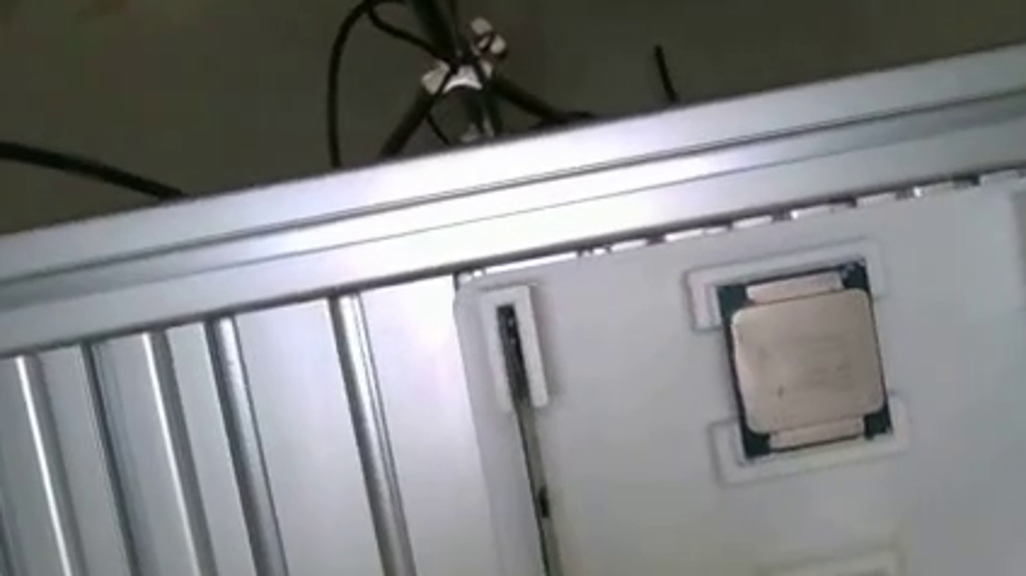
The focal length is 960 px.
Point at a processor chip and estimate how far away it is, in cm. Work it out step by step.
Location: (802, 337)
Edges: (791, 278), (820, 445)
Size in the image = √((820 - 791)² + (445 - 278)²) = 169 px
True size ≈ 5.0 cm
Depth = focal length × true size / size in the image = 960 × 5.0 / 169 = 28.4 cm
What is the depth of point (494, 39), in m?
0.76
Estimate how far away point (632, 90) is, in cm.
111.9
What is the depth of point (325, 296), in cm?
29.8
